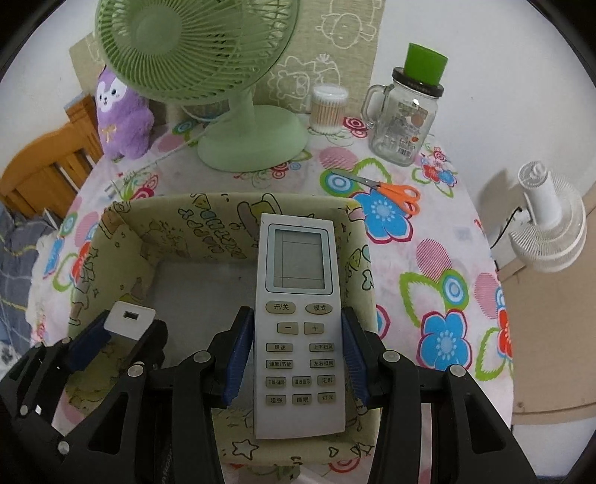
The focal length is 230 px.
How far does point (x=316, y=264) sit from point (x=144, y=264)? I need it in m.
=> 0.163
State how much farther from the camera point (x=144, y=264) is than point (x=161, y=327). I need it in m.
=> 0.059
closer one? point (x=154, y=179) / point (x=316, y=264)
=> point (x=316, y=264)
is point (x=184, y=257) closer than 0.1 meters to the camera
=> no
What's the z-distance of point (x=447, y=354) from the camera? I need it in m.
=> 0.184
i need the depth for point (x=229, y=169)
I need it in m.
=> 0.287
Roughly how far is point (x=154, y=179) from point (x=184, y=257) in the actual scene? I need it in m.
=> 0.183
